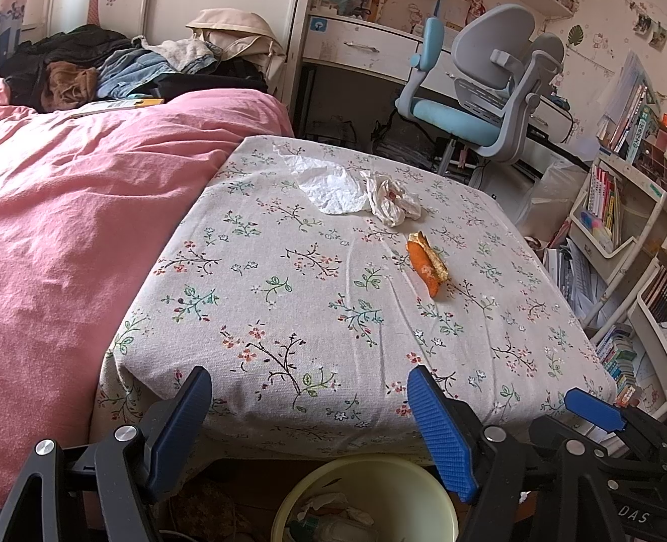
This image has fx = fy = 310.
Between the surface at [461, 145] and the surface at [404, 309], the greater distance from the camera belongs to the surface at [461, 145].
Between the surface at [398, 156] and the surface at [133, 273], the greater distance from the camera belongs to the surface at [398, 156].
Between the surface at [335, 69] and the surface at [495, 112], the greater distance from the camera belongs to the surface at [335, 69].
